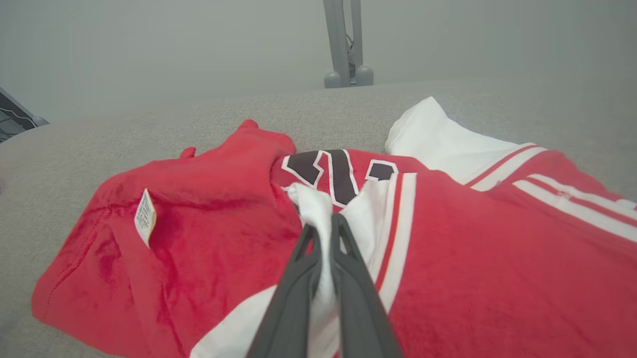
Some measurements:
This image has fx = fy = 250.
closer one? the surface at (186,91) / the garment near (208,231) It's the garment near (208,231).
Under 300mm from the camera, the surface at (185,57)? nope
Please tell me the depth of the surface at (322,129) as seen from the camera. I need it in mm. Roughly 277mm from the viewpoint.
Which is nearer to the camera, would you say: the surface at (512,62) or the surface at (180,124)? The surface at (180,124) is nearer the lens.
What's the length of the vector from the surface at (322,129) to the surface at (295,74)? I need it in mm. Estimated: 362mm.
